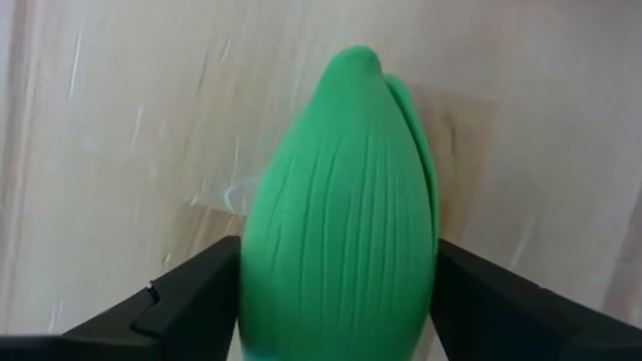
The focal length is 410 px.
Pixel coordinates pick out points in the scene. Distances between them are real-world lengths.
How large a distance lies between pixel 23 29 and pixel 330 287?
144 millimetres

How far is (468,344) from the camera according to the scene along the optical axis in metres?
0.083

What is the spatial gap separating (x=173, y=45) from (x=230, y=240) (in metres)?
0.082

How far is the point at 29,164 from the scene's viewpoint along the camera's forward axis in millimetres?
143

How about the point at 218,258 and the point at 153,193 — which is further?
the point at 153,193

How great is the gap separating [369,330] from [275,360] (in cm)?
2.2

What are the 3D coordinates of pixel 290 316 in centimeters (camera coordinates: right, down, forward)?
(-0.7, 2.9, 8.7)

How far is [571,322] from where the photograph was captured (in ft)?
0.212

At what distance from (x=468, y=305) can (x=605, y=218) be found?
0.080 metres

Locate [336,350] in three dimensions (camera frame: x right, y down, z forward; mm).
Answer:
(3, 37, 88)

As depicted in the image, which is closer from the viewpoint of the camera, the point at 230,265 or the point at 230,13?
the point at 230,265

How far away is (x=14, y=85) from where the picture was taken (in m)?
0.140

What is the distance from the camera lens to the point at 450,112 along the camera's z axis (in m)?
0.132

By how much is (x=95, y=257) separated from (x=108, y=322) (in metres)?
0.102

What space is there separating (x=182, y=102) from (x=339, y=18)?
6.2 cm

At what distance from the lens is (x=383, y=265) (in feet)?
0.286

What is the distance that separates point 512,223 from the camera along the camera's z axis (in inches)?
5.25

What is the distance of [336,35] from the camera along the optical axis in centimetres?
13.8

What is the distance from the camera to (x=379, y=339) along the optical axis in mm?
89

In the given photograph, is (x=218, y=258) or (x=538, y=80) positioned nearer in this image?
(x=218, y=258)

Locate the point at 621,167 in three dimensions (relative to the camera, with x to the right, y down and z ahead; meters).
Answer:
(0.094, -0.004, 0.133)
